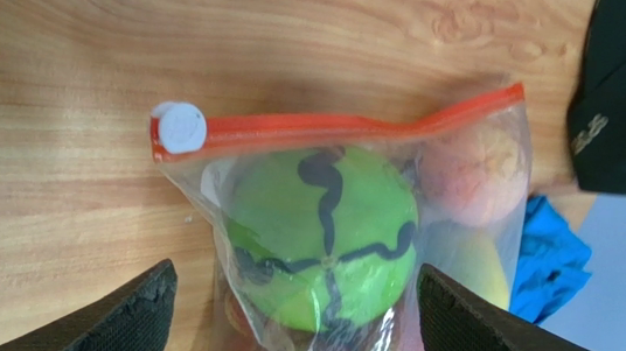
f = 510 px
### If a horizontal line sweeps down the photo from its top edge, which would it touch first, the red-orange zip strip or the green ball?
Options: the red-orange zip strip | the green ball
the red-orange zip strip

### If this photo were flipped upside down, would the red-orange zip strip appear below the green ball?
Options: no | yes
yes

